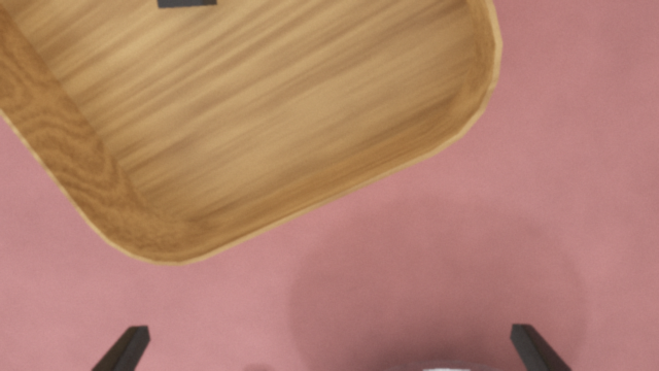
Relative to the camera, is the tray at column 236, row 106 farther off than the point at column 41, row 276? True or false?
false
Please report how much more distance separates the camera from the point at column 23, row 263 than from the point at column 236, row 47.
76 mm
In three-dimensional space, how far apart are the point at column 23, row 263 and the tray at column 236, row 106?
196 mm
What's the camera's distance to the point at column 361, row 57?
223 mm
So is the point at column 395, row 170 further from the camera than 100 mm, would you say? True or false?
true
